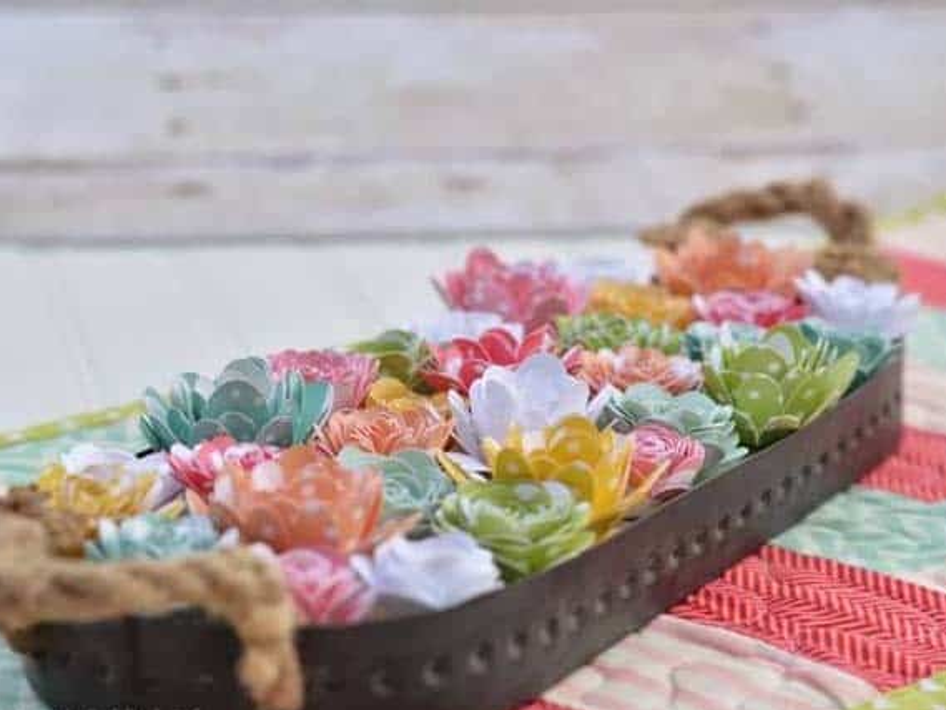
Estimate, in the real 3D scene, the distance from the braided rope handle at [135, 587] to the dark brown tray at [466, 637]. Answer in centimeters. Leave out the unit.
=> 9.9
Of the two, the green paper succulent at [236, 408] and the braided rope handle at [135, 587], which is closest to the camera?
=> braided rope handle
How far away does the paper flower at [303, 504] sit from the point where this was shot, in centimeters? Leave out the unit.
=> 86.4
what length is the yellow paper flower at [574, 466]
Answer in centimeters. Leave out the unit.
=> 5.1
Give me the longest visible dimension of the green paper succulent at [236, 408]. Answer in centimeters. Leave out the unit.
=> 5.9
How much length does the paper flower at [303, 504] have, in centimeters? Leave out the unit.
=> 5.8
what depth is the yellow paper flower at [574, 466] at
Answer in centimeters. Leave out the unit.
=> 90.1
